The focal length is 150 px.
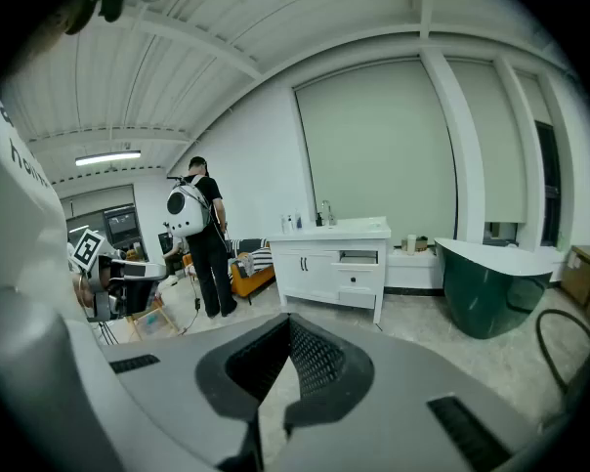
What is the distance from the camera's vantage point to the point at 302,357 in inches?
3.11

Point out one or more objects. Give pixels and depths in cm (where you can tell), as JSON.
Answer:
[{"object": "beamed white ceiling", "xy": [177, 78]}, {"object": "tall pale panel", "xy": [379, 154], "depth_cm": 125.8}]

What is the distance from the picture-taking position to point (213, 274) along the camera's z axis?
4.244ft

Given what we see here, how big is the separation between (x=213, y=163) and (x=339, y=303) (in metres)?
2.809

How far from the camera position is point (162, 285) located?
2292mm

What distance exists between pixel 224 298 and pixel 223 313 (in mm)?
200

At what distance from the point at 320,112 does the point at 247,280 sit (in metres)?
2.073

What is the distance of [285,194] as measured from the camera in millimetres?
1699

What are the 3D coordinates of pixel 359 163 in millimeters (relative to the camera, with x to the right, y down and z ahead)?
(670, -751, 1377)

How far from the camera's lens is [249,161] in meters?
1.849

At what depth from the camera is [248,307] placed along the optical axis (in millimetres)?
1531

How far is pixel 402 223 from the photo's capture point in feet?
4.304

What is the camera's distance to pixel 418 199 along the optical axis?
3.881ft

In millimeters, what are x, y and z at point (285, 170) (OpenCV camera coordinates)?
(-105, -753, 1618)

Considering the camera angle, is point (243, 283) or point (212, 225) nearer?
point (212, 225)

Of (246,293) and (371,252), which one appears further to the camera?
(246,293)

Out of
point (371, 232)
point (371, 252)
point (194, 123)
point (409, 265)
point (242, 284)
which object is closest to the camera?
point (371, 232)

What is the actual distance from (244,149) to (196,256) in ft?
5.107
